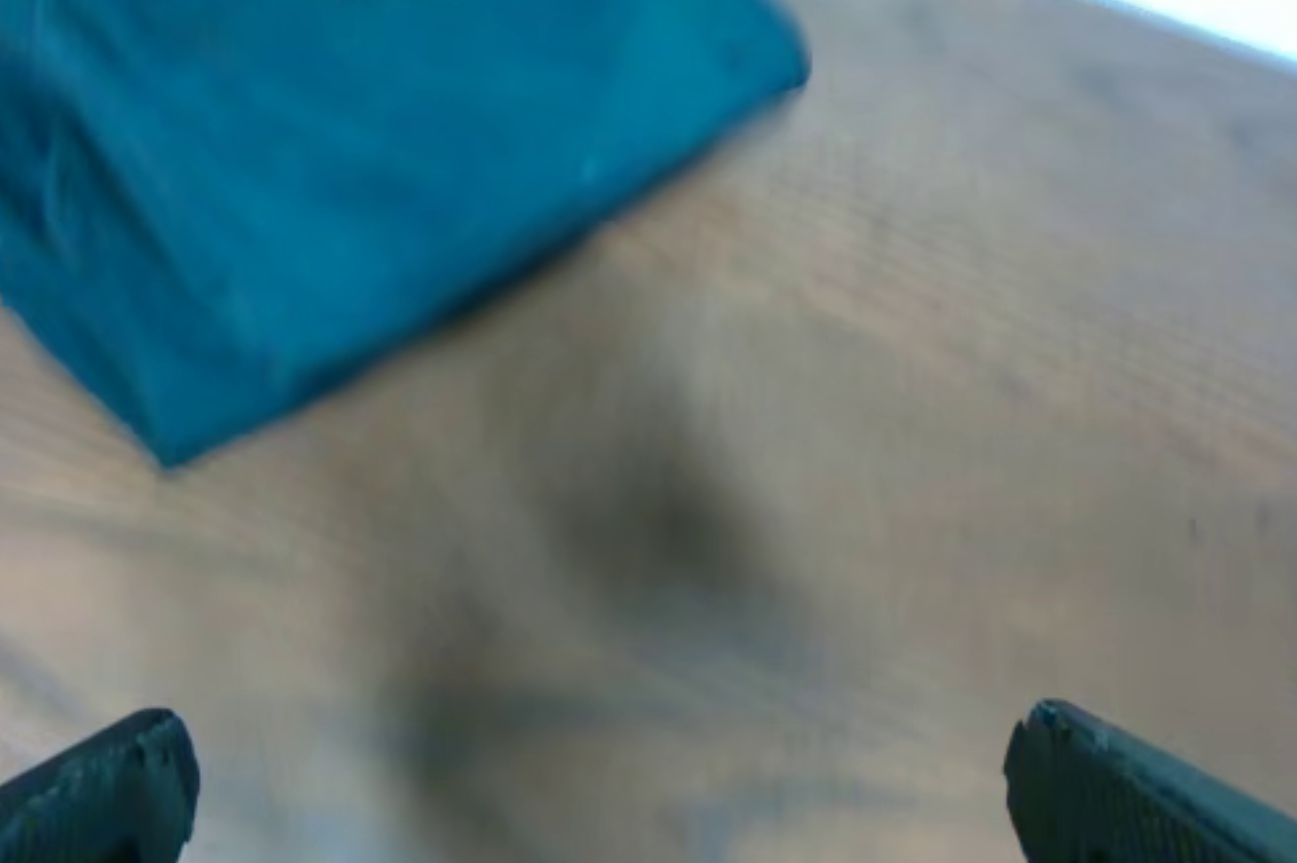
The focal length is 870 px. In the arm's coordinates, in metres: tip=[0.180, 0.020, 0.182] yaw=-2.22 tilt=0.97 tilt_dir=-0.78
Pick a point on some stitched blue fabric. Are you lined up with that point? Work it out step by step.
Stitched blue fabric: pixel (241, 163)
Spot straight below the gripper: (484, 855)
Gap right in the picture ≈ -0.096 m
Gap up in the picture ≈ 0.194 m
Picture right, in the arm's axes = (cos(yaw), sin(yaw)) = (cos(-2.22), sin(-2.22)) = (-0.605, -0.797)
Picture up, in the arm's axes = (-sin(yaw), cos(yaw)) = (0.797, -0.605)
Move = gap right × picture right + gap up × picture up = -0.096 × (-0.605, -0.797) + 0.194 × (0.797, -0.605) = (0.213, -0.041) m
New position = tip + move = (0.180, 0.020) + (0.213, -0.041) = (0.393, -0.021) m
Length of the move = √(0.213² + (-0.041)²) = 0.217 m
Lined up (within 0.02 m)? 0.217 ≥ 0.02, so no
